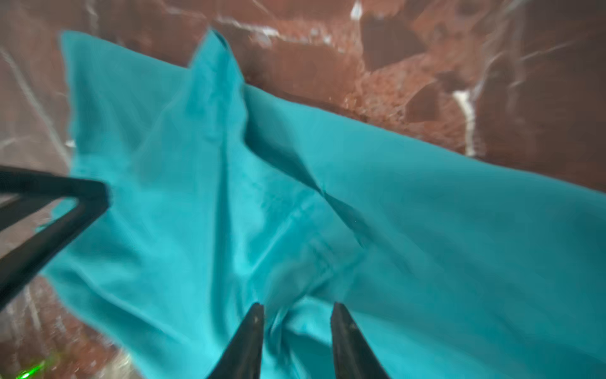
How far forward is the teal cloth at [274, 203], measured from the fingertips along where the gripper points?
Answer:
3.4 cm along the approach axis.
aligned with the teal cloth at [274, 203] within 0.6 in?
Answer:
No.
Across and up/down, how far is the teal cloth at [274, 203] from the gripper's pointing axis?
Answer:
Move the gripper 1.0 cm to the left and 3.2 cm up.
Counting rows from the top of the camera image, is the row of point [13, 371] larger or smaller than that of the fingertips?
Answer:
The row number is larger for point [13, 371].
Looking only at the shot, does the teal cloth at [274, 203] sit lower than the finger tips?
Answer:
No.
